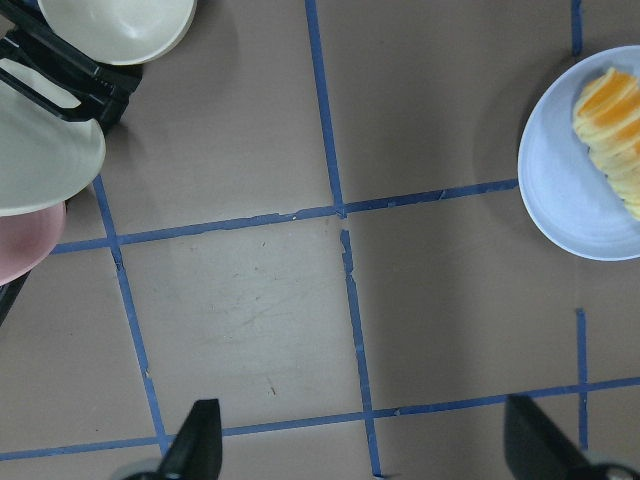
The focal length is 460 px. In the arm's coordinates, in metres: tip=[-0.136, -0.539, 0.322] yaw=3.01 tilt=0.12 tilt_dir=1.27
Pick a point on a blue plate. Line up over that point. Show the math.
Blue plate: pixel (560, 200)
Where the gripper would land: (340, 228)
Error right in the image ≈ 0.219 m
Error up in the image ≈ 0.029 m
Image right, in the arm's axes = (cos(yaw), sin(yaw)) = (cos(3.01), sin(3.01)) = (-0.991, 0.131)
Image up, in the arm's axes = (-sin(yaw), cos(yaw)) = (-0.131, -0.991)
Move = error right × image right + error up × image up = 0.219 × (-0.991, 0.131) + 0.029 × (-0.131, -0.991) = (-0.221, 0.000) m
New position = tip + move = (-0.136, -0.539) + (-0.221, 0.000) = (-0.357, -0.539) m
Distance to move = √((-0.221)² + 0.000²) = 0.221 m
Lined up before moving (within 0.02 m)? 0.221 ≥ 0.02, so no
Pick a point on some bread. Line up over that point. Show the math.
Bread: pixel (610, 120)
Where the gripper would land: (340, 228)
Error right in the image ≈ 0.236 m
Error up in the image ≈ 0.106 m
Image right, in the arm's axes = (cos(yaw), sin(yaw)) = (cos(3.01), sin(3.01)) = (-0.991, 0.131)
Image up, in the arm's axes = (-sin(yaw), cos(yaw)) = (-0.131, -0.991)
Move = error right × image right + error up × image up = 0.236 × (-0.991, 0.131) + 0.106 × (-0.131, -0.991) = (-0.248, -0.074) m
New position = tip + move = (-0.136, -0.539) + (-0.248, -0.074) = (-0.384, -0.613) m
Distance to move = √((-0.248)² + (-0.074)²) = 0.259 m
Lined up before moving (within 0.02 m)? 0.259 ≥ 0.02, so no
